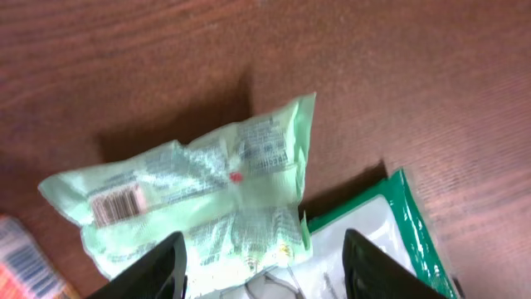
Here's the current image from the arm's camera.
Question: Which side of the barcode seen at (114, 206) is the pale green printed pouch not on, right or left?
Answer: left

Question: Someone meant to say 'the right one' of the barcode and the pale green printed pouch, as the camera sees them, but said 'the left one' by mistake. Which did they intend, the barcode or the pale green printed pouch?
Answer: the pale green printed pouch

